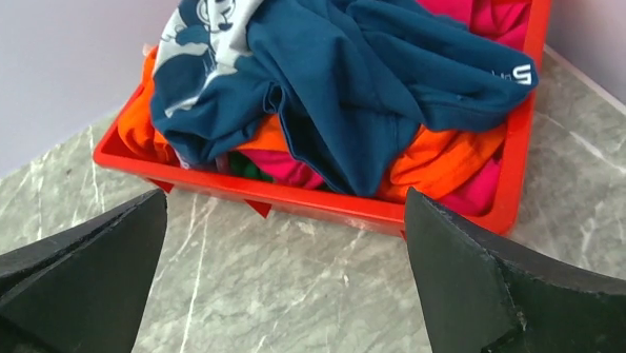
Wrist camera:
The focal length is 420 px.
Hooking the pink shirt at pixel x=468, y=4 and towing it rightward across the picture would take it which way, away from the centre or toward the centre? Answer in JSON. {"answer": "away from the centre"}
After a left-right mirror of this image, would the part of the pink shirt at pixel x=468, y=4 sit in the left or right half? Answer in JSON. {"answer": "left"}
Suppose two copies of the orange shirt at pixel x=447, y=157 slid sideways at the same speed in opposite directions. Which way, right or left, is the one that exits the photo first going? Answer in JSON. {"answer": "right"}
